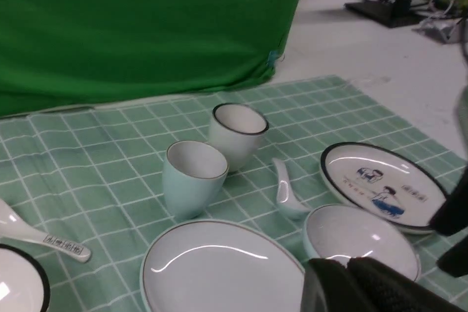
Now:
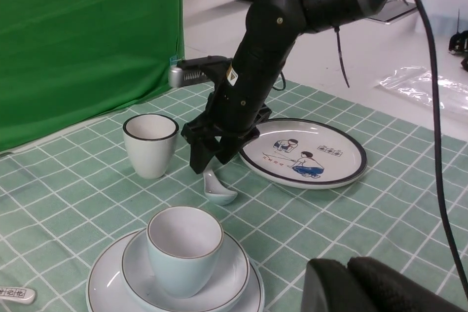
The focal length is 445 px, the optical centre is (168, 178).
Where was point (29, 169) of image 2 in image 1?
[107, 129]
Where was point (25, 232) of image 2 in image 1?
[92, 190]
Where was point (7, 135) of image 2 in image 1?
[94, 89]
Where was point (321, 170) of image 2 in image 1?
[401, 211]
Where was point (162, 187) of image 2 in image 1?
[233, 183]
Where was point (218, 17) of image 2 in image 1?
[324, 21]
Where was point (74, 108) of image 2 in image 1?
[163, 79]
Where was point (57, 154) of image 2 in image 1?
[136, 121]
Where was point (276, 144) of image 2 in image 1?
[360, 171]
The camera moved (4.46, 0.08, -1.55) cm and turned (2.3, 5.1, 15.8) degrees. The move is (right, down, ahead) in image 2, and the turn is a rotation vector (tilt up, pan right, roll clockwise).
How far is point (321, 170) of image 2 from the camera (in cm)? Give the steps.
Match in image 1: (401, 211)
Lens distortion: small
With the camera's turn undone = (401, 211) rotated by (-2.3, -5.1, -15.8) degrees = (356, 170)
Disparity in x = 356 - 321 = 35 px
Pixels from centre = 356 - 168 = 188 px
Depth = (focal length * move right - pixels from centre * move ahead) / disparity = (445 * 4.46 - 188 * (-1.55)) / 35 = (1984.7 - (-291.4)) / 35 = 2276.1 / 35 = 65.0 cm
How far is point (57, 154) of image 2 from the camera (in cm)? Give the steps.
Match in image 1: (136, 121)
Lens distortion: small
With the camera's turn undone = (136, 121) rotated by (-2.3, -5.1, -15.8) degrees = (84, 155)
Disparity in x = 84 - 57 = 27 px
Pixels from centre = 84 - 168 = -84 px
Depth = (focal length * move right - pixels from centre * move ahead) / disparity = (445 * 4.46 - (-84) * (-1.55)) / 27 = (1984.7 - 130.2) / 27 = 1854.5 / 27 = 68.7 cm
